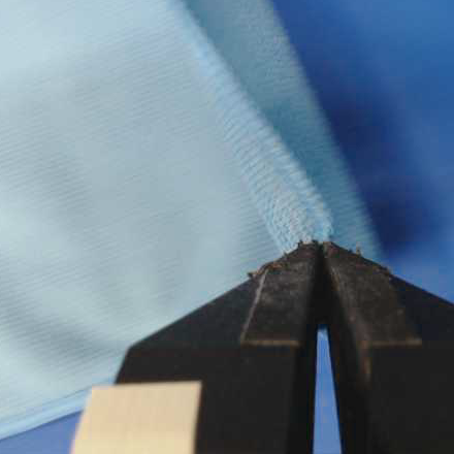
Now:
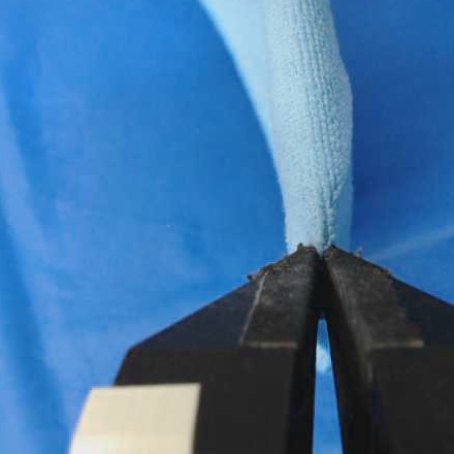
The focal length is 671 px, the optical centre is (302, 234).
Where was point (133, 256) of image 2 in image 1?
out of view
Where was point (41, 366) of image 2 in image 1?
out of view
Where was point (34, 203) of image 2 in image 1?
out of view
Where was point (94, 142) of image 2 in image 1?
out of view
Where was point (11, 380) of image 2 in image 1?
out of view
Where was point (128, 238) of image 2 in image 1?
out of view
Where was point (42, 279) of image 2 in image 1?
out of view
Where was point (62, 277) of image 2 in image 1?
out of view
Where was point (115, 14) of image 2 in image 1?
out of view
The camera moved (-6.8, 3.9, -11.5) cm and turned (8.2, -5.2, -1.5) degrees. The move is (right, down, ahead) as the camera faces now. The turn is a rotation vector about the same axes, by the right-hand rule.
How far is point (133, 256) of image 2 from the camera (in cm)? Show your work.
In image 1: out of view, so can't triangulate
Estimated depth ≈ 33.6 cm
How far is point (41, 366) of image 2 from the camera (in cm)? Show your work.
In image 1: out of view, so can't triangulate
Estimated depth ≈ 32.6 cm
